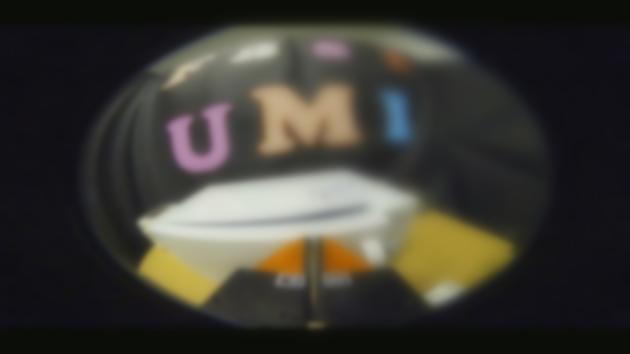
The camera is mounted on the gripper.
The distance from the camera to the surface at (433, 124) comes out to 59.4 cm.
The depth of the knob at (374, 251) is 15.0 cm.
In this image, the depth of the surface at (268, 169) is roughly 51.0 cm.
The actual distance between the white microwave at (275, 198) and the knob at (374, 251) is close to 16.5 cm.
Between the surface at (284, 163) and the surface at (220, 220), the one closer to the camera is the surface at (220, 220).
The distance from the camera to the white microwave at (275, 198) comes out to 23.7 cm.
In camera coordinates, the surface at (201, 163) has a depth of 45.3 cm.
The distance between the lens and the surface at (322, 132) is 51.2 cm.
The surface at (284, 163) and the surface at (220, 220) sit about 37.1 cm from each other.
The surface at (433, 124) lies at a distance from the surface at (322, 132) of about 60.9 cm.
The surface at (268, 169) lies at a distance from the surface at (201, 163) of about 25.9 cm.
